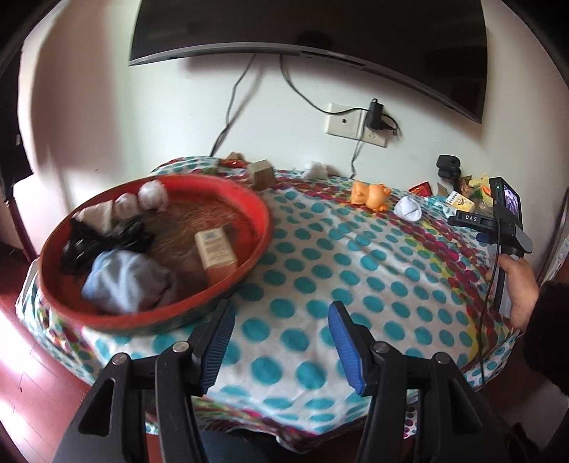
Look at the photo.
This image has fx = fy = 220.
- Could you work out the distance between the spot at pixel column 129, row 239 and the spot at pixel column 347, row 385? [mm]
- 259 mm.
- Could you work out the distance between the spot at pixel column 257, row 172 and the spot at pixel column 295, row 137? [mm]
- 208 mm.
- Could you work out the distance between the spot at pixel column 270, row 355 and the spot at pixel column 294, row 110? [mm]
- 537 mm.
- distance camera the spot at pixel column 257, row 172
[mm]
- 395 mm.
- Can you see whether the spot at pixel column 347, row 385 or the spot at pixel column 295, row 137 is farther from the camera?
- The spot at pixel column 295, row 137.
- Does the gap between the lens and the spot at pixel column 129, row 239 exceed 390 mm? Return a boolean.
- False
